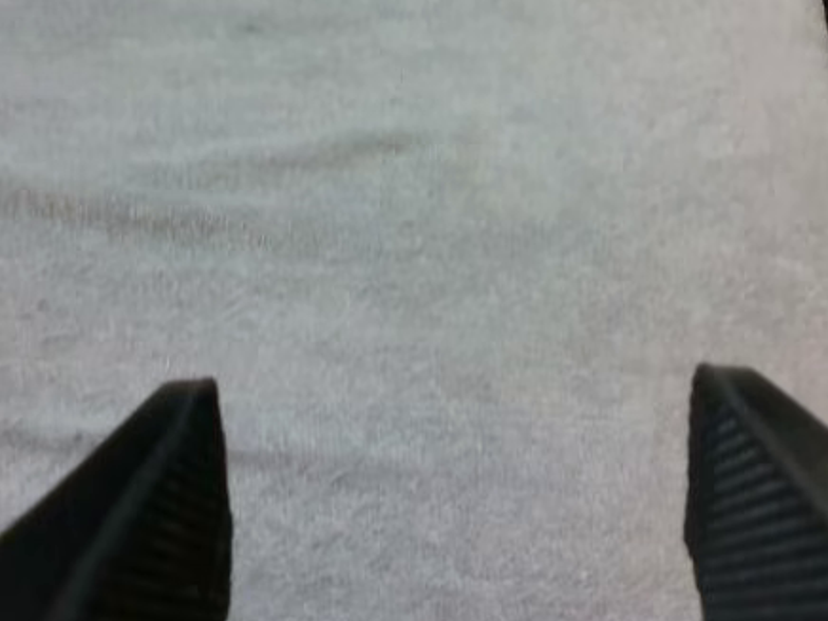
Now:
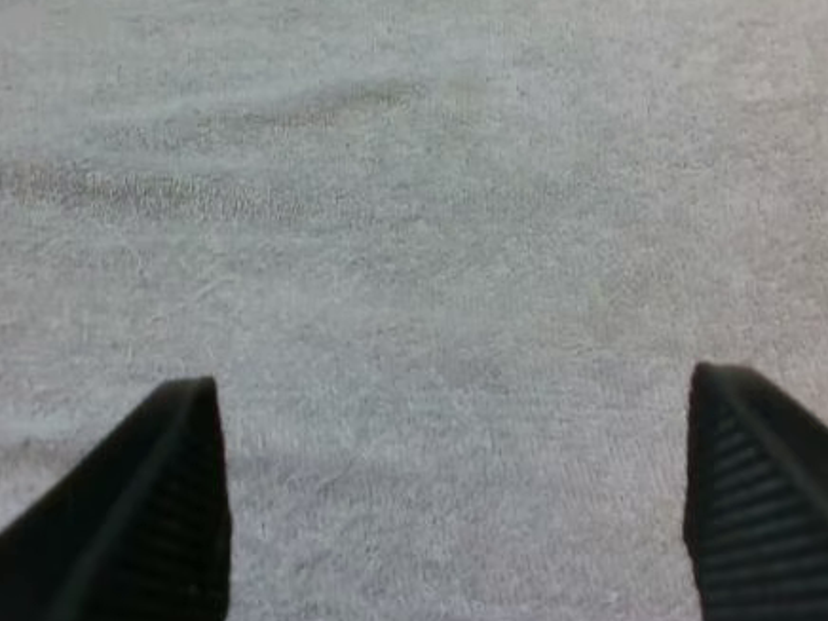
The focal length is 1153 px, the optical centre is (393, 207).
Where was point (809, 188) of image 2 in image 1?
[763, 235]
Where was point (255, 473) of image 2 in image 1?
[277, 466]
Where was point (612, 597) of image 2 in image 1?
[583, 575]
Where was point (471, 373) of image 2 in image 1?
[466, 386]
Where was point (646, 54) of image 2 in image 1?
[624, 114]
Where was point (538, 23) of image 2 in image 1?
[529, 85]
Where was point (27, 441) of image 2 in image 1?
[79, 435]
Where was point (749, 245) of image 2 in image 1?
[708, 283]
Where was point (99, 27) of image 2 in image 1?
[139, 77]
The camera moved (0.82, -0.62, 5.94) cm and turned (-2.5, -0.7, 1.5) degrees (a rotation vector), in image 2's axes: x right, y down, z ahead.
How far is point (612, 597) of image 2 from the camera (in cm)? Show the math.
Same point in image 1: (583, 575)
Lens distortion: small
Without the rotation = (583, 575) rotated by (2.5, 0.7, -1.5) degrees = (604, 516)
Shift in y = 516 - 597 = -81 px
Pixels from centre = 516 - 207 = 309 px
Depth = (focal length × move down - pixels from centre × move ahead) / shift = (1153 × (-0.62) - 309 × 5.94) / (-81) = (-714.86 - 1835.46) / (-81) = -2550.32 / (-81) = 31.5 cm
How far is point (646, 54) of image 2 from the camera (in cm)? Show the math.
Same point in image 1: (624, 114)
Lens distortion: small
Without the rotation = (624, 114) rotated by (2.5, 0.7, -1.5) degrees = (637, 57)
Shift in x = 637 - 646 = -9 px, too small to triangulate
Estimated depth ≈ 47.1 cm
